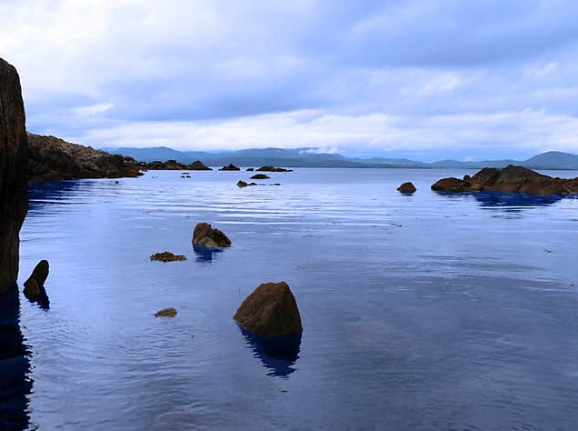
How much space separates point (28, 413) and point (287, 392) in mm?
4575

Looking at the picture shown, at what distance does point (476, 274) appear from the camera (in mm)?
22620

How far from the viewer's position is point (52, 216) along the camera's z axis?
4275cm

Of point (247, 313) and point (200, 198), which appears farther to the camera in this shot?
point (200, 198)

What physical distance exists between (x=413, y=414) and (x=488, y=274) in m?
14.5

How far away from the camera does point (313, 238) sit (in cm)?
3317

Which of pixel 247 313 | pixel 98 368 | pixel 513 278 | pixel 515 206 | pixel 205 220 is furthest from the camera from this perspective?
pixel 515 206

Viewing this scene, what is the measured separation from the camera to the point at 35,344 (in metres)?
13.3

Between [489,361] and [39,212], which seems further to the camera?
[39,212]

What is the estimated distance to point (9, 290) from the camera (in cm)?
1835

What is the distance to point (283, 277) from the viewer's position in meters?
21.6

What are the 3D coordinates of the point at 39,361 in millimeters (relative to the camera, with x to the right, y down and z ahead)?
(-5506, 3224, 12160)

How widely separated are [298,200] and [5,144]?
54.4 meters

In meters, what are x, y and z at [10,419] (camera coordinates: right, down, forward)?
(-4.70, 3.44, 9.28)

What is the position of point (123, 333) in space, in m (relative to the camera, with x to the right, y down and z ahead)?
(-4.23, 3.01, 14.05)

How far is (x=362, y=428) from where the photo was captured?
8.90m

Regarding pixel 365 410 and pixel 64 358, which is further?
pixel 64 358

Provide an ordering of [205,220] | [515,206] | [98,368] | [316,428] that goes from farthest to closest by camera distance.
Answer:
[515,206]
[205,220]
[98,368]
[316,428]

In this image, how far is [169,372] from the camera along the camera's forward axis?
37.0ft

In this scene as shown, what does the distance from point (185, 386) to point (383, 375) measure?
3992 mm

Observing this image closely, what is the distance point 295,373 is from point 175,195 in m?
66.4

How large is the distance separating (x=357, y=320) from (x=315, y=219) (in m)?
29.7

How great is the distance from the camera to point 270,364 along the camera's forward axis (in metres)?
12.0
